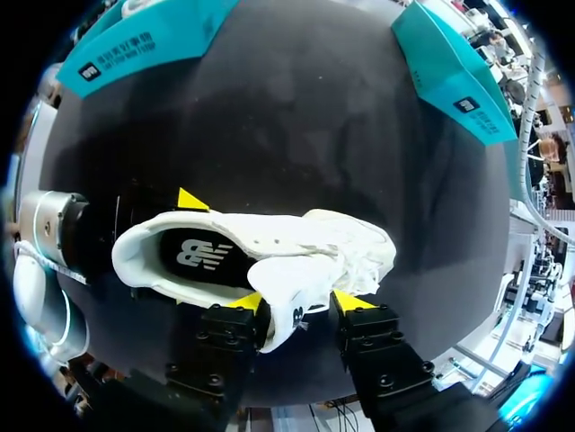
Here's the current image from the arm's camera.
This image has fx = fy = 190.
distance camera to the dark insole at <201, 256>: 17cm
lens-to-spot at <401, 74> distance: 26cm
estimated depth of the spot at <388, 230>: 26cm
